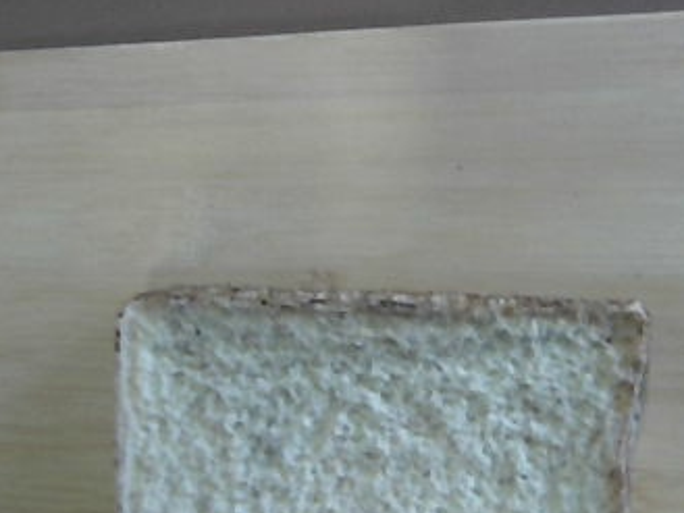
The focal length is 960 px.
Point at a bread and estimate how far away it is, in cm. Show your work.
Pixel: (342, 455)
Opposite edges: (119, 454), (628, 454)
Apparent size = 628 - 119 = 509 px
Physical size ≈ 10.7 cm
Distance from the camera = focal length · physical size / apparent size = 960 · 10.7 / 509 = 20.2 cm
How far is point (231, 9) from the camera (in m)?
0.240
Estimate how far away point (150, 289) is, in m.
0.229
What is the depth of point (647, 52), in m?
0.205
